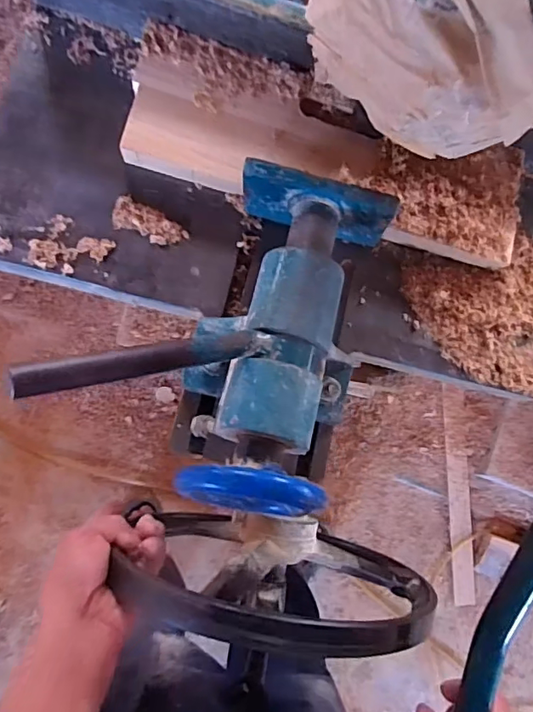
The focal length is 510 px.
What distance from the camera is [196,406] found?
1.405 feet

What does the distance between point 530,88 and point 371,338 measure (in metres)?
0.271

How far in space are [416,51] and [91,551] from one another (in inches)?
16.29

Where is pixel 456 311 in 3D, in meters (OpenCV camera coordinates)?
(0.177, -0.042, 0.453)

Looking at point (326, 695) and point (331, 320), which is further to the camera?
point (326, 695)

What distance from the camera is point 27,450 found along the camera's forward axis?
1.291 meters

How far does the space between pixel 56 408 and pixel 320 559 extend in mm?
939

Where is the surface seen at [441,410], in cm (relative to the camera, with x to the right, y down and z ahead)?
(48.6, 14.6, 136.5)

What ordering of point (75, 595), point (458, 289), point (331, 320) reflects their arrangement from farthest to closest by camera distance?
point (458, 289), point (75, 595), point (331, 320)

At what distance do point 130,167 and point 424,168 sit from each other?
25.2cm

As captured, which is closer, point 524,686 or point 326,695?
point 326,695

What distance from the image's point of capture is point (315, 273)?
34.8 cm

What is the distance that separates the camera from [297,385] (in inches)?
12.76

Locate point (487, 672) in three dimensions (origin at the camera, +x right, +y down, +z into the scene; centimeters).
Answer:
(16.9, 23.8, 38.1)

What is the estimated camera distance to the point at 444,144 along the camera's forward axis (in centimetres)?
26.1

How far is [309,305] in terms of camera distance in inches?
13.48

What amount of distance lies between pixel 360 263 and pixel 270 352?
17.2 centimetres

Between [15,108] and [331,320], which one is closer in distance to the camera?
[331,320]

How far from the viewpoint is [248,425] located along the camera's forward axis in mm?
315

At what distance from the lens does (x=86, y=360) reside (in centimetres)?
27.6

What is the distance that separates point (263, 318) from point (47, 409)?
107.6 cm

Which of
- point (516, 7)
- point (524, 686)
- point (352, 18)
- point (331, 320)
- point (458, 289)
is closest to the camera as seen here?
point (516, 7)

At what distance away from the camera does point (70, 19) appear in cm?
44.8
